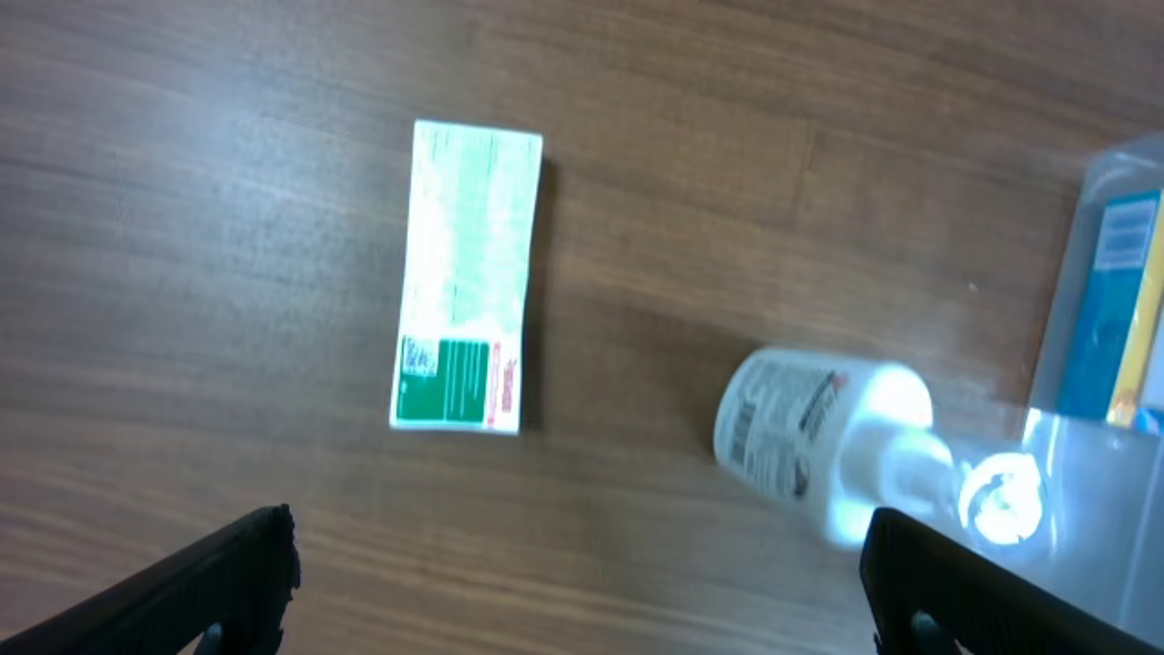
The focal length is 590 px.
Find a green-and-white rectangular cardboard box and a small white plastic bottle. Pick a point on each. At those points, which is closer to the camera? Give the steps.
Green-and-white rectangular cardboard box: at (470, 275), depth ≈ 22.8 cm
Small white plastic bottle: at (821, 446), depth ≈ 19.1 cm
Depths: 19.1 < 22.8
Answer: small white plastic bottle
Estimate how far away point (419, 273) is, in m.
0.229
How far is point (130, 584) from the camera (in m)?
0.067
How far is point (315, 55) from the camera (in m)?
0.248
